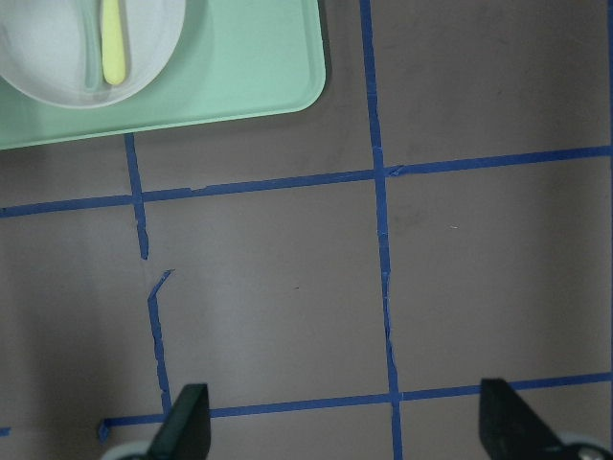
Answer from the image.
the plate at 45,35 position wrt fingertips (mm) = 266 to the left / 216 up / 283 forward
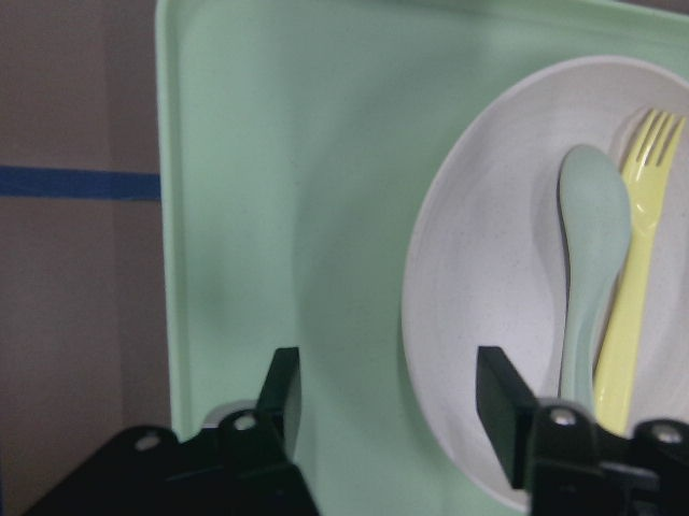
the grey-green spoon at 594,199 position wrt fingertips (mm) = 90 to the right / 50 up / 70 forward
